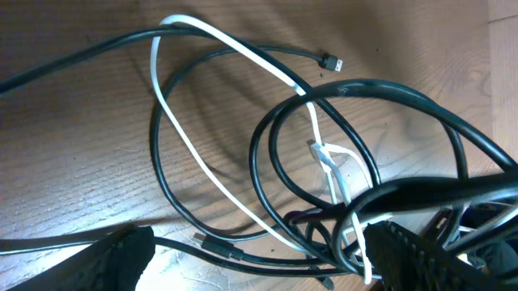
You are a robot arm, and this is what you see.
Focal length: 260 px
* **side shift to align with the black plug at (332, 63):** right by 7.4 cm
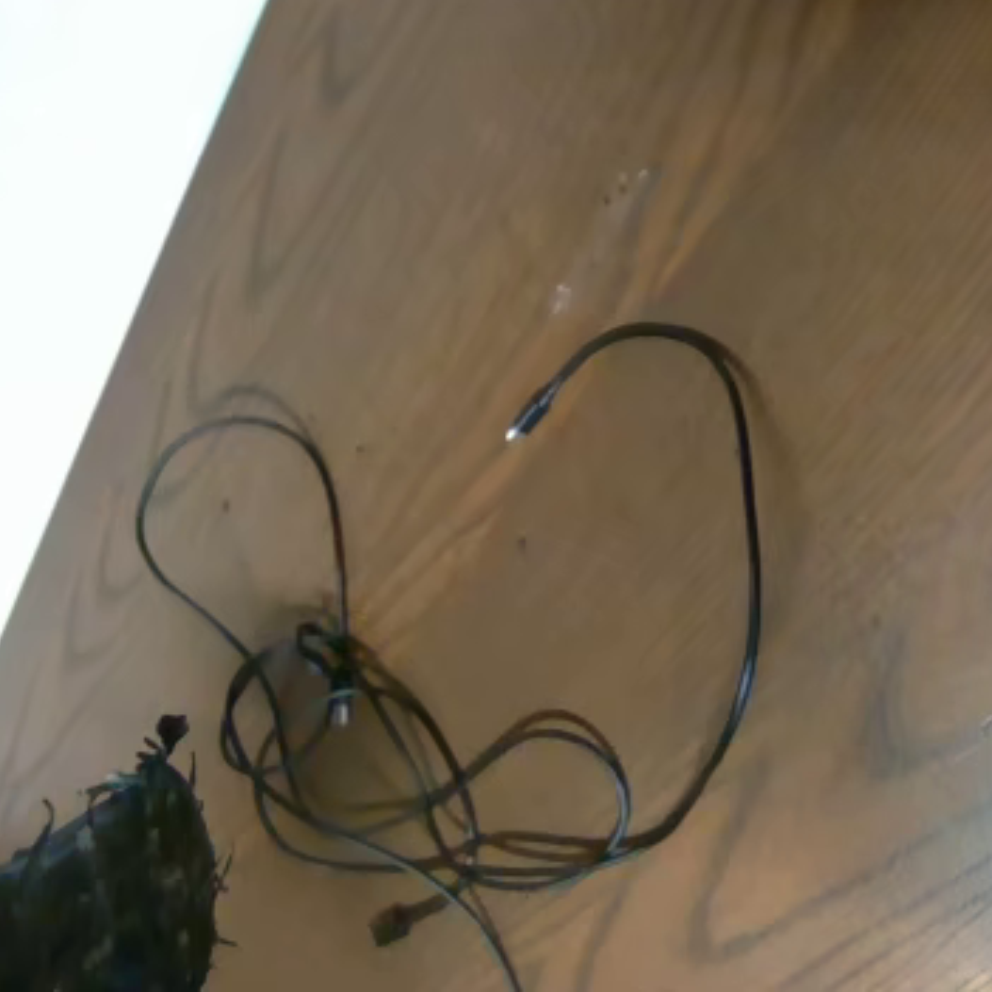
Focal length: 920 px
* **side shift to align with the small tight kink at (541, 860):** left by 5.0 cm
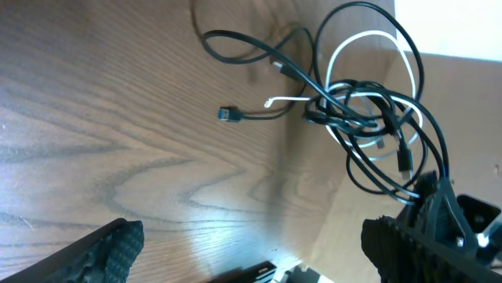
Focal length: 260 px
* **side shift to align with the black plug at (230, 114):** left by 2.6 cm
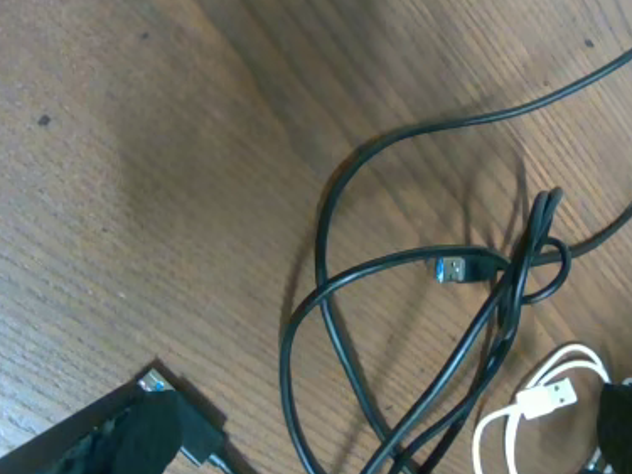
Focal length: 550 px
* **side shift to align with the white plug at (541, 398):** right by 8.6 cm
